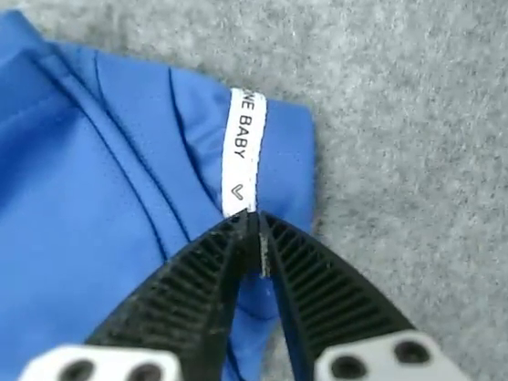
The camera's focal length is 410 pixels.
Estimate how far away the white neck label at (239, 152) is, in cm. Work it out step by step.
Actual size ~ 1.2 cm
Edges: (222, 151), (259, 155)
Apparent size = sqrt((259 - 222)**2 + (155 - 151)**2) = 37 px
Depth = focal length * actual size / apparent size = 410 * 1.2 / 37 = 13.3 cm
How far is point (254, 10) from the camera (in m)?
0.139
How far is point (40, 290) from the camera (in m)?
0.130
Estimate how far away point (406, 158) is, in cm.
14.8
